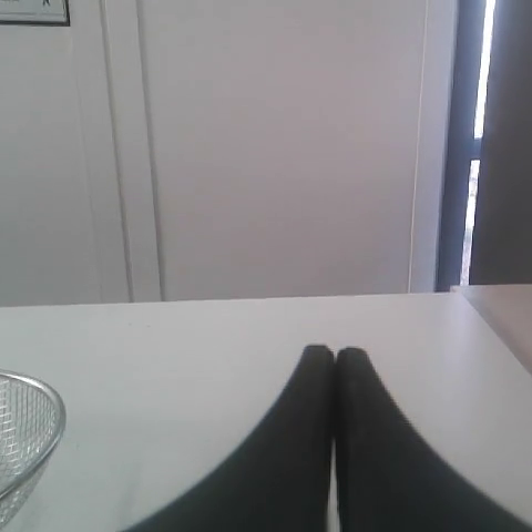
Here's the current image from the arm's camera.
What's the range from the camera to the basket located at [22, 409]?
45.0 centimeters.
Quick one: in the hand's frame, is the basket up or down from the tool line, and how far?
Move 21.2 centimeters down.
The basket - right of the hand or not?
No.
